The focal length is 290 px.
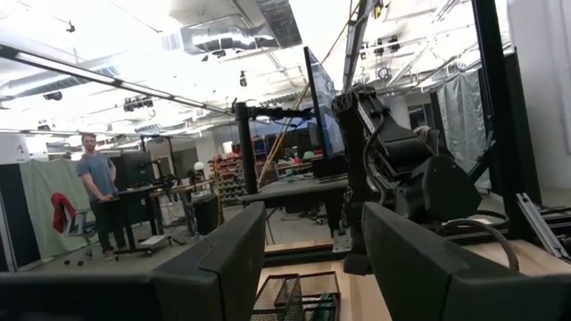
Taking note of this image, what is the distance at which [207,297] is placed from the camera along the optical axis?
0.172ft

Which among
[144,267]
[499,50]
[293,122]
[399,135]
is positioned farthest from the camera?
[144,267]

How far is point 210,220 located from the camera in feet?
12.735

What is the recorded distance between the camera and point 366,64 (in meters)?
4.915

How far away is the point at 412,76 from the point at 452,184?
5.133m

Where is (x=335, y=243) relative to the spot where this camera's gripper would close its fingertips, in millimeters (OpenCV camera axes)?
(120, 204, 693)

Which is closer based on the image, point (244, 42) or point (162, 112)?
point (244, 42)

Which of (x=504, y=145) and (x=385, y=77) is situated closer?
(x=504, y=145)

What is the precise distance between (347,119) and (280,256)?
1.430 feet

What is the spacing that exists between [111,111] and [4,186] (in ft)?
6.202

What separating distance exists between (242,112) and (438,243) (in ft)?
3.445

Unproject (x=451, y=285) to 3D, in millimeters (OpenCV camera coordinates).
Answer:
(32, 24, 56)

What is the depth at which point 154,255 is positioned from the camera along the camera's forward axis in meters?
3.652

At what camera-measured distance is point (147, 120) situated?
5.093 meters

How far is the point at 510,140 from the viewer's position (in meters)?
0.665

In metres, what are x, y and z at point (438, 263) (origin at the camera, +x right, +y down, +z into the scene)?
(0.032, 0.021, 0.061)

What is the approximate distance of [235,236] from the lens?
7.6 cm

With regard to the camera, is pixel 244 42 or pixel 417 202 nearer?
pixel 417 202

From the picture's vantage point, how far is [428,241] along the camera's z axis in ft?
0.238

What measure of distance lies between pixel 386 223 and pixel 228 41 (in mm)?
4031

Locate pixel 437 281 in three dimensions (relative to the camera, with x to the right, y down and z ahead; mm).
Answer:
(32, 25, 61)

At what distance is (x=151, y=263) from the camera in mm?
3361

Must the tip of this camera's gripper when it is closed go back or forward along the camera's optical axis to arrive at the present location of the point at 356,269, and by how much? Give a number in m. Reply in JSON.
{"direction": "forward", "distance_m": 0.318}

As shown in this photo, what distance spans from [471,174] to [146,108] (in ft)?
17.617

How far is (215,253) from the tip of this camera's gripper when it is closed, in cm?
5.1

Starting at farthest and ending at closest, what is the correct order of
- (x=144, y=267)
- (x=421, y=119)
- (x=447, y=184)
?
(x=421, y=119)
(x=144, y=267)
(x=447, y=184)

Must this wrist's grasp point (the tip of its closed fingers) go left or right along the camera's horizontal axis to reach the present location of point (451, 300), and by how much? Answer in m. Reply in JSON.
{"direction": "right", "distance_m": 0.022}
